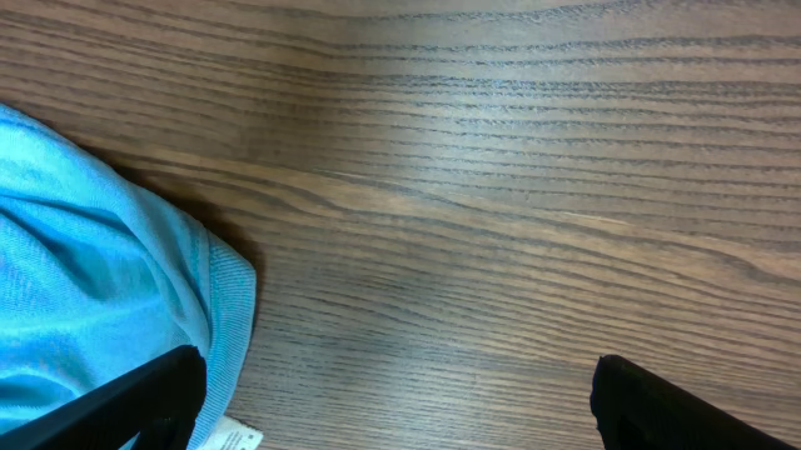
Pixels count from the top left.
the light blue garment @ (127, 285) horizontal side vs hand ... left
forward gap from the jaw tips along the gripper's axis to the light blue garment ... 7.1 cm
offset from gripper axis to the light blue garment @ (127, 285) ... left by 11.5 cm, down by 2.5 cm
